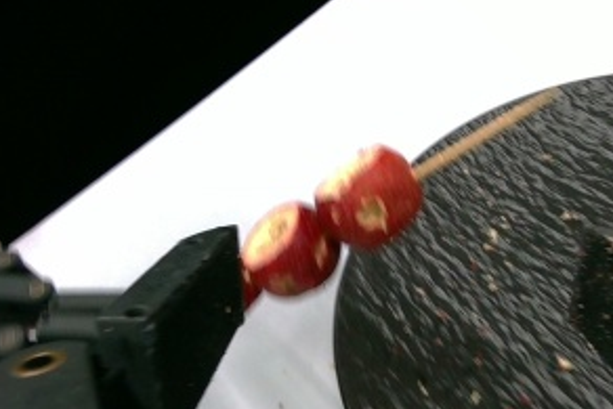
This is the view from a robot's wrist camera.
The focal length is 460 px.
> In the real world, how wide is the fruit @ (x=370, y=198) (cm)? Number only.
3.1
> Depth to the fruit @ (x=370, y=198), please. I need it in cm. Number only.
12.7
